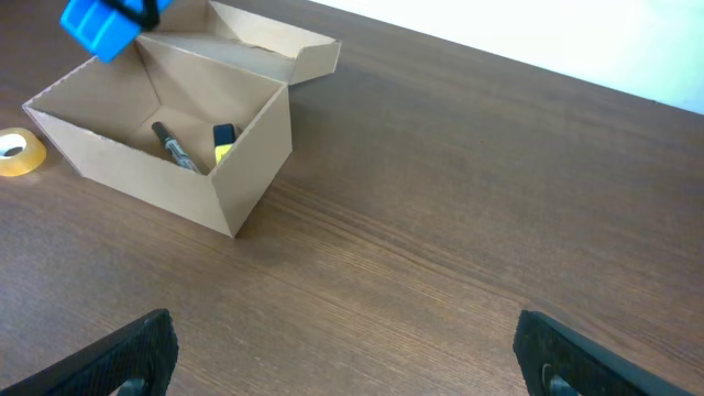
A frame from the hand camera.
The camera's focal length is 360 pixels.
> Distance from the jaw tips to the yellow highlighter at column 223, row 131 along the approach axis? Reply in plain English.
The approach depth from the fingertips to the yellow highlighter at column 223, row 131 is about 34.5 cm.
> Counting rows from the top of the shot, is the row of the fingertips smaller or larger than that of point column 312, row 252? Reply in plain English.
The row number is larger for the fingertips.
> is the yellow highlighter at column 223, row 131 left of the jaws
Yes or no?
Yes
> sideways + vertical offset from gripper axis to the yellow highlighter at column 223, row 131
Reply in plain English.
Aligning the claw with the yellow highlighter at column 223, row 131 in gripper coordinates takes 15.1 cm left and 3.4 cm down.
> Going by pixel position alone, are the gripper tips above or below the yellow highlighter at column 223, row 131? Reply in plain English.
The gripper tips appear below the yellow highlighter at column 223, row 131 in the picture.
